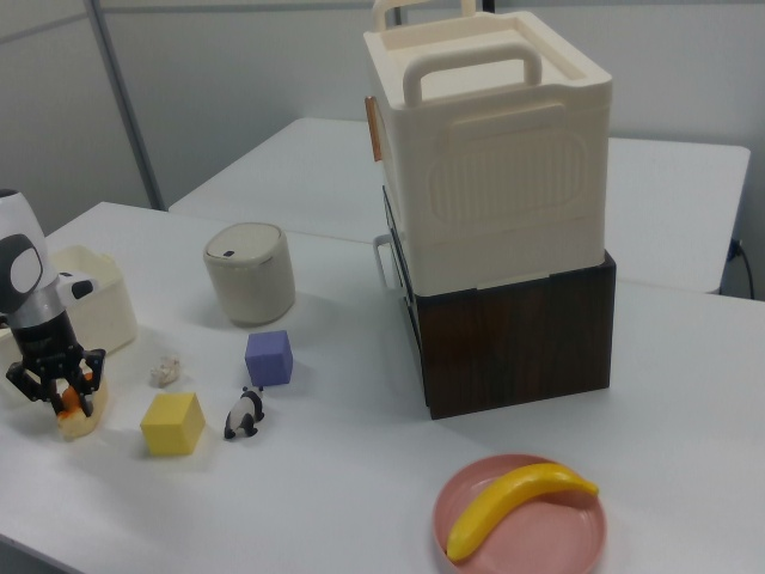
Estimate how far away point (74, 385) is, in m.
1.057
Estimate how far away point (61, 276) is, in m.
1.014
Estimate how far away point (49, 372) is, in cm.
104.5
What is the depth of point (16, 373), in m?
1.041
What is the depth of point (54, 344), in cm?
100.4
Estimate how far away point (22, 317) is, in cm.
96.4
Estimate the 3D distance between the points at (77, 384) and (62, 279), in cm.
16.0
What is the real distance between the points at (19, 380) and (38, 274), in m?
0.214
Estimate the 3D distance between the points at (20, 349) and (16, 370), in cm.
5.7
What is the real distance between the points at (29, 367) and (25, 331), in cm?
7.6
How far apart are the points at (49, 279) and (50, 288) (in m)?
0.013
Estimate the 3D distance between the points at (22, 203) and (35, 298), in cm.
12.5
